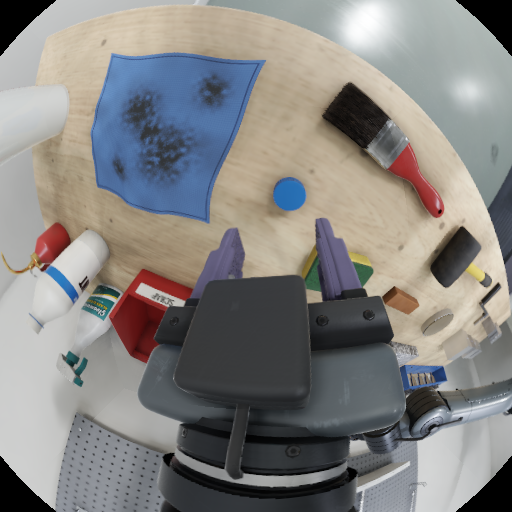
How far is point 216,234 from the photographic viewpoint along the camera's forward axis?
0.28 metres

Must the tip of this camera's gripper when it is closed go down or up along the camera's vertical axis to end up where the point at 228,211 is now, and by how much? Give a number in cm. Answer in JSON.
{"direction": "up", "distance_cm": 4.3}

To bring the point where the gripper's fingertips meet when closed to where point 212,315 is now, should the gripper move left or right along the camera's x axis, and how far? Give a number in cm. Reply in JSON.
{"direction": "left", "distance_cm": 2.9}

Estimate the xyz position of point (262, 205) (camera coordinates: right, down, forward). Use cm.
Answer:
(0.8, -6.4, 24.0)

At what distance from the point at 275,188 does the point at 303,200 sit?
0.114 feet

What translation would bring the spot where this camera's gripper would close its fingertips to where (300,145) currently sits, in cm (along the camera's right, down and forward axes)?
(3.1, -10.6, 3.1)

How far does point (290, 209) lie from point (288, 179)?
0.04 meters

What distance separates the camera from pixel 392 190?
7.83 inches

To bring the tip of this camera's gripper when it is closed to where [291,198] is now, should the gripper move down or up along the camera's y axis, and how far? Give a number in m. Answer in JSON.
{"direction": "up", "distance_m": 0.050}

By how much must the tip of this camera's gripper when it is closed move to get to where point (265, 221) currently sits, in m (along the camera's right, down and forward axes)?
(-0.005, -0.030, 0.098)

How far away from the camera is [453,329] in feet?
1.30

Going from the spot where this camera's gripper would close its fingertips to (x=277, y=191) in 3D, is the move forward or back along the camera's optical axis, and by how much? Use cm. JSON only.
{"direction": "forward", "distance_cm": 5.4}

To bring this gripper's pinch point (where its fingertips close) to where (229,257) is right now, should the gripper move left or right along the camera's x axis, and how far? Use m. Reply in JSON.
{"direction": "left", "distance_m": 0.035}

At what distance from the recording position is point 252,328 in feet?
0.14

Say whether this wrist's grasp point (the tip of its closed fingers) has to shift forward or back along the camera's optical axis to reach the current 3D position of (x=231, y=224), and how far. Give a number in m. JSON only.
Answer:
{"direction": "forward", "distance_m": 0.106}

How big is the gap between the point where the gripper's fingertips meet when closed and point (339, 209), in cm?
12.3

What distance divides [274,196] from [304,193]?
0.03 m

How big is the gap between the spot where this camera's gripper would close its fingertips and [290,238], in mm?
114

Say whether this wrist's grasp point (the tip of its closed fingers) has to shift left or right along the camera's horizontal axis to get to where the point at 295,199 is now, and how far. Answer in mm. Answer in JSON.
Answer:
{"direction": "right", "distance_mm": 27}

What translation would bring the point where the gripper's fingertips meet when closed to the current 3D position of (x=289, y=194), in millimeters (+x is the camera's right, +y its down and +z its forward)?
(20, -54, 54)
